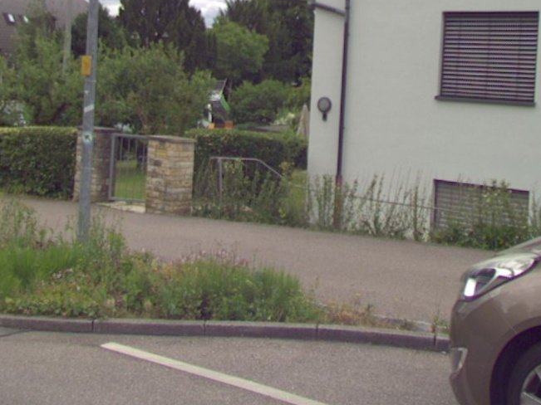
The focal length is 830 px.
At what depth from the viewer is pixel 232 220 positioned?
12.0 meters

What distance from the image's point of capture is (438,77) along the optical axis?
44.5 feet

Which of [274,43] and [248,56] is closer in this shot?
[248,56]

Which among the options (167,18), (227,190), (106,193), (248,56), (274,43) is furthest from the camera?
(274,43)

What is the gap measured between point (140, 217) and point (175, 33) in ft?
158

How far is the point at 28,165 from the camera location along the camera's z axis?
47.7 ft

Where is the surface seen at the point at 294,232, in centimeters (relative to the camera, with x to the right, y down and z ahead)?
(30, 38, 1123)

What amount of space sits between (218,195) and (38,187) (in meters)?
3.18

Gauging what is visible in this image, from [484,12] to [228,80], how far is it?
55077mm

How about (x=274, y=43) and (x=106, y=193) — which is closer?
(x=106, y=193)

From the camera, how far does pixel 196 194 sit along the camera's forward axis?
1234 cm

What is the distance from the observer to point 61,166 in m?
13.9

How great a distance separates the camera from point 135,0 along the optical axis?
60699mm

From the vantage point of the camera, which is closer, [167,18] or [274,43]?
[167,18]

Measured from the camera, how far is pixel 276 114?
44397 millimetres

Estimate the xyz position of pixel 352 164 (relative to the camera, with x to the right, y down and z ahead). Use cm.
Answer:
(142, -65, 1460)

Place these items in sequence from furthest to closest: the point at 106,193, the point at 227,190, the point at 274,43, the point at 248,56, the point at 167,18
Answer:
the point at 274,43, the point at 248,56, the point at 167,18, the point at 227,190, the point at 106,193

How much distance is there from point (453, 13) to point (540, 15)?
4.39ft

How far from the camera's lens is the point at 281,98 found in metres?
43.1

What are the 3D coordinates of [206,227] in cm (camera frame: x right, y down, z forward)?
(-87, 33, 1129)

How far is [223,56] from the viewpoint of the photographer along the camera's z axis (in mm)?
65491

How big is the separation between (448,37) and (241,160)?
4014 mm

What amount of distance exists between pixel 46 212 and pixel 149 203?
261 centimetres
